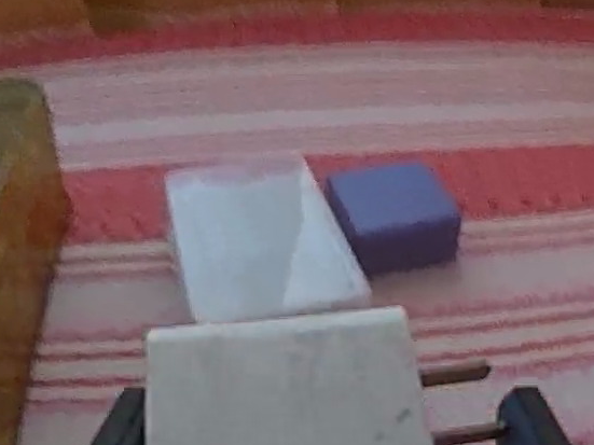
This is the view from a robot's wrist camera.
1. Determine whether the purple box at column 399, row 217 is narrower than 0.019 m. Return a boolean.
False
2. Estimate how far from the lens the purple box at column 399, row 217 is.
217 mm.
